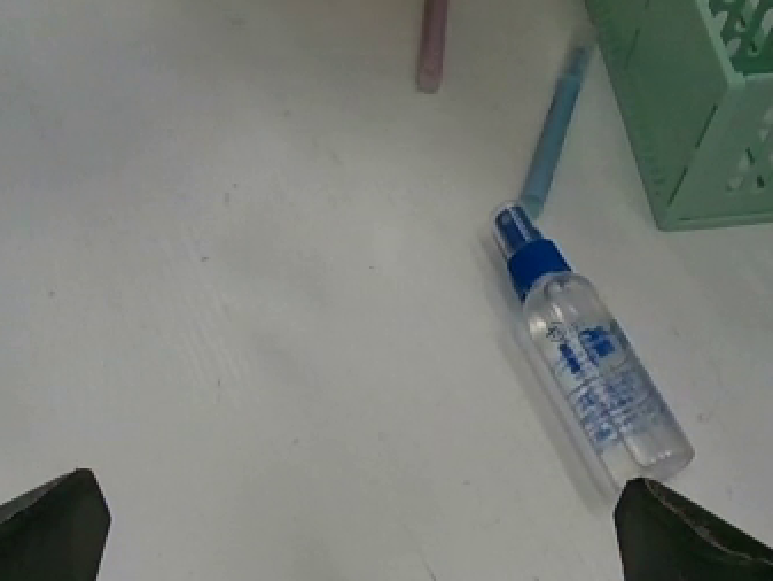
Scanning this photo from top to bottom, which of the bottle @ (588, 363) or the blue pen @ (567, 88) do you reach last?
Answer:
the bottle
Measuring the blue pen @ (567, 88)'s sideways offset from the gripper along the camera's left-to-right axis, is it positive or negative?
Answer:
positive
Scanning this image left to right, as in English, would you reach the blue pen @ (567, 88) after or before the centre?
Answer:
after
